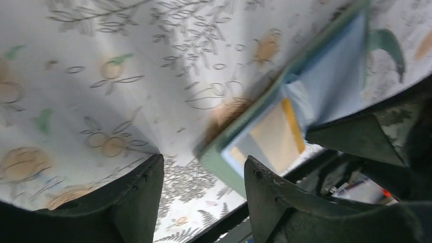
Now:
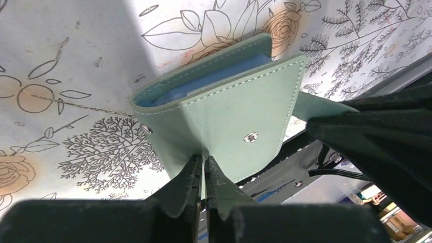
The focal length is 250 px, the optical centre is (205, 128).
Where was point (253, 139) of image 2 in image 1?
hidden
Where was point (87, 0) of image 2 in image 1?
[156, 83]
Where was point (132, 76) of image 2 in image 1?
[176, 128]
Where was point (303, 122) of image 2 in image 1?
[299, 157]
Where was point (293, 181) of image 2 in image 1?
hidden
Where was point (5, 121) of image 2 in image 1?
[91, 164]
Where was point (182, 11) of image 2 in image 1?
[212, 84]
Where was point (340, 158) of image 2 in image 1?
[334, 188]
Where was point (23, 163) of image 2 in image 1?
hidden
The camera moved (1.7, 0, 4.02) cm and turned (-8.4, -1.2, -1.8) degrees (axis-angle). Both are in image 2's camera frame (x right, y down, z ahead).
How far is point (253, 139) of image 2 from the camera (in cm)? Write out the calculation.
Match in image 1: hidden, so can't triangulate
Depth: about 15.2 cm
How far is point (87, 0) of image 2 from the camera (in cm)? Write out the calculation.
Match in image 1: (156, 83)
Lens distortion: small
Without the rotation = (156, 83) rotated by (8.4, 1.2, 1.8) degrees = (162, 43)
Parallax in x = 162 - 87 = 75 px
Pixels from centre = 162 - 205 = -43 px
Depth = (focal length * move right - pixels from centre * move ahead) / parallax = (250 * 1.7 - (-43) * 4.02) / 75 = (425 - (-172.86)) / 75 = 597.86 / 75 = 8.0 cm
